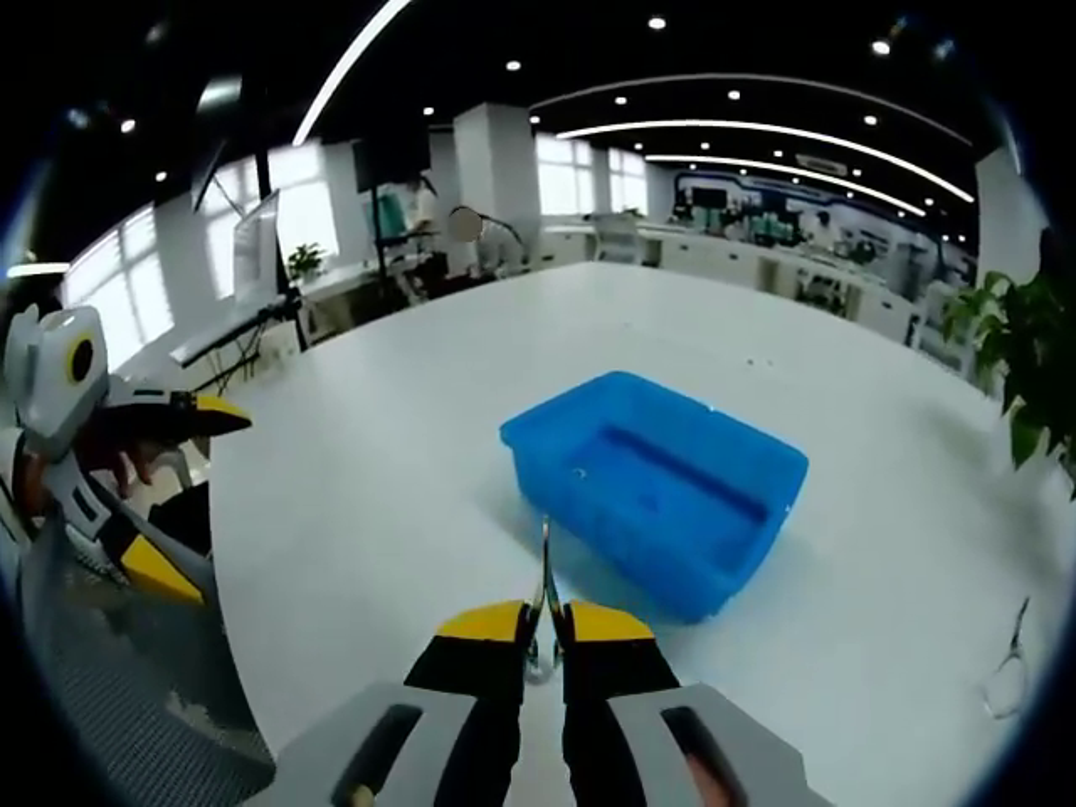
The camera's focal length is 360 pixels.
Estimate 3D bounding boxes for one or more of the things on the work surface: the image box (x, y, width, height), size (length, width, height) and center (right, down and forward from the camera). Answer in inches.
blue plastic bin: [501, 372, 308, 250], [6.6, 4.9, 2.1], [2.9, 1.8, 8.3] in

